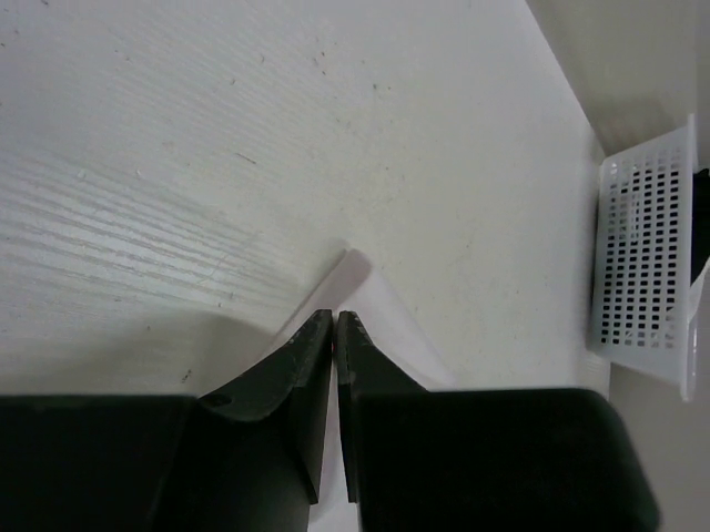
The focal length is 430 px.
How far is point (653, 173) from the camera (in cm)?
53.7
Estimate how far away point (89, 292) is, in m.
0.131
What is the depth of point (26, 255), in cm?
11.9
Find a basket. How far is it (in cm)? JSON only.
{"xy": [641, 331], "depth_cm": 50.6}
